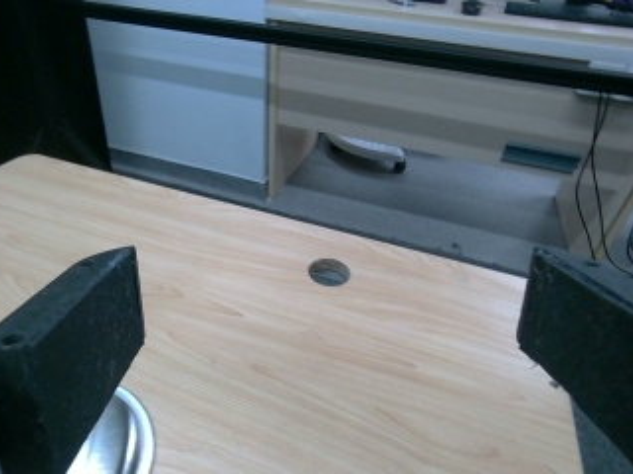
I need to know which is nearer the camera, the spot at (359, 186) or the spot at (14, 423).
spot at (14, 423)
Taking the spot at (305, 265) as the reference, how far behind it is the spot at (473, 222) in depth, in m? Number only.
1.21
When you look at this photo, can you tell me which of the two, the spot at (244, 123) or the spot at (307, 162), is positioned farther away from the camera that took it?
spot at (307, 162)
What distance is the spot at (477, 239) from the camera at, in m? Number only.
1.62
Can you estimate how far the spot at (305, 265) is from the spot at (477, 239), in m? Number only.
1.26
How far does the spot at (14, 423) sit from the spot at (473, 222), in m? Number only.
1.79
